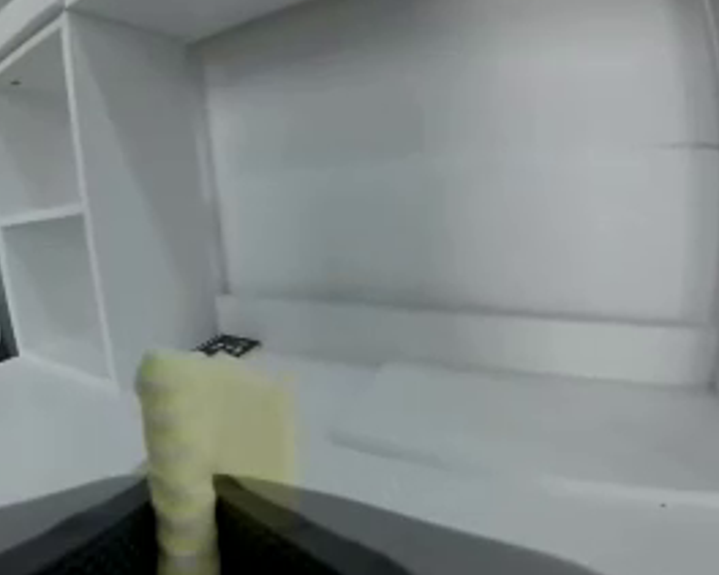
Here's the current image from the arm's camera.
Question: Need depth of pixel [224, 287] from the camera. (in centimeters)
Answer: 67.8

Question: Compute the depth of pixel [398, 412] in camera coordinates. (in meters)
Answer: 0.438

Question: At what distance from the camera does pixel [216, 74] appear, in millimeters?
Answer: 589

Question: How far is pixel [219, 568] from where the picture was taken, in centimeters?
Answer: 8.9

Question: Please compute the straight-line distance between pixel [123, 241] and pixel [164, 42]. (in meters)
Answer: 0.319

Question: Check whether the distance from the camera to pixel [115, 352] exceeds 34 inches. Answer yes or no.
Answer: no

